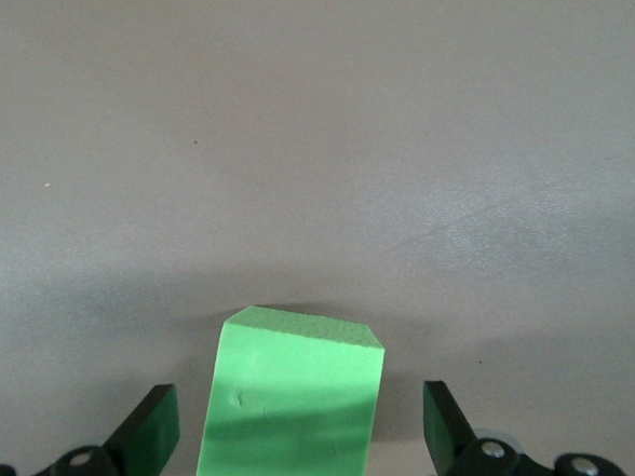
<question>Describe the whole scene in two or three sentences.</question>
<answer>A bright green block sits on a plain grey surface at the bottom of the view, between two black gripper fingers. A shadow falls across the lower part of its front face. The rest of the surface is empty apart from a few tiny specks.</answer>
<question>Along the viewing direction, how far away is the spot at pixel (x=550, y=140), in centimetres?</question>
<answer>About 21.2 cm.</answer>
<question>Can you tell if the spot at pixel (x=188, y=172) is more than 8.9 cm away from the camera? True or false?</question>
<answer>True.</answer>
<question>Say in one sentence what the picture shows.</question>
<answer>The picture shows a green block on a grey surface between the two black fingers of a gripper.</answer>
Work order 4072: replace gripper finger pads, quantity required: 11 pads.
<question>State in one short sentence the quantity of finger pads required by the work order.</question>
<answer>The work order requires 11 pads.</answer>
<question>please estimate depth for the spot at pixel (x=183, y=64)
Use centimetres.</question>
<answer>About 21.8 cm.</answer>
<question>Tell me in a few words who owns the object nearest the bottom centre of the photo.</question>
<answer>Can't tell from the photo.</answer>
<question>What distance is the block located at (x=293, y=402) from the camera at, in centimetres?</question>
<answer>About 14.4 cm.</answer>
